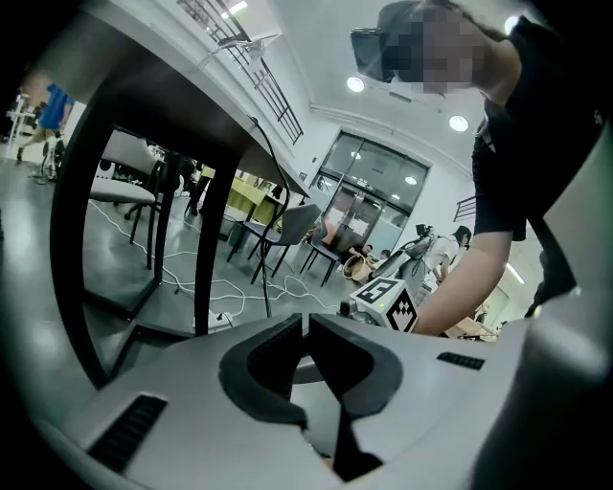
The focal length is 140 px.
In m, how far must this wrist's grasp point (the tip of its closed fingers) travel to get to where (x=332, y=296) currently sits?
1.789

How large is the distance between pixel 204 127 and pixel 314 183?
5133 mm

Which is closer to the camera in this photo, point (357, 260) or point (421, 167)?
point (357, 260)

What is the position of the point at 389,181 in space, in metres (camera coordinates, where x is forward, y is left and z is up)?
(4.212, -2.723, 2.091)

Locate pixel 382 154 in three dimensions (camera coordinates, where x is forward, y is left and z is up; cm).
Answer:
(424.0, -262.5, 312.8)

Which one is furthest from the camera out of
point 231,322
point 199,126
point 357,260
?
point 357,260

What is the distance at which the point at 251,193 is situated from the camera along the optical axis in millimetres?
1422

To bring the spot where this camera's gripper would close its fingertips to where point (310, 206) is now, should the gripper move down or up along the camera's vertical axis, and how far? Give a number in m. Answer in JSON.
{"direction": "up", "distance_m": 0.329}

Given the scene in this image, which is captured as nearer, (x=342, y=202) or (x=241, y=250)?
(x=241, y=250)

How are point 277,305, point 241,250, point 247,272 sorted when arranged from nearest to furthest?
point 277,305
point 247,272
point 241,250

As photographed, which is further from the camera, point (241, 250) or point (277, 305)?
point (241, 250)

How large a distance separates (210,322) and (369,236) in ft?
15.115

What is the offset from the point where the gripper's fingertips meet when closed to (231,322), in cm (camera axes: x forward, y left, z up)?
(55.1, 40.7, -36.3)

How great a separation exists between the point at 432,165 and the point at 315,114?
459.6 cm

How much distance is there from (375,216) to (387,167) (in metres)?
1.786

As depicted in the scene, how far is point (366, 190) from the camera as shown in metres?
4.416

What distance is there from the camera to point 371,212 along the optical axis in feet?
14.409

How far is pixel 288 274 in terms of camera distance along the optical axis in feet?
5.671

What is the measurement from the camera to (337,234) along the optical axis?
470.1cm

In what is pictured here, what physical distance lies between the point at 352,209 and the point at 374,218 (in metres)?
0.774

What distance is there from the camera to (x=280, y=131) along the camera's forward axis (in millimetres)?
3493

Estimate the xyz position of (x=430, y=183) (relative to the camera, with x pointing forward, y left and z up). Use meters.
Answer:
(3.623, -3.958, 1.965)

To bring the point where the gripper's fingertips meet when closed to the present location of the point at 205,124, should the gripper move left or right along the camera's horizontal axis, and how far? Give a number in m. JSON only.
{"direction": "left", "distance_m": 0.149}

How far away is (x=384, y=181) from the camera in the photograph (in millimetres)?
4253

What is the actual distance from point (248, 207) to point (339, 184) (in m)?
3.560

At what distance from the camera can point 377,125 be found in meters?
3.677

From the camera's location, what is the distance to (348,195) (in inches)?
180.51
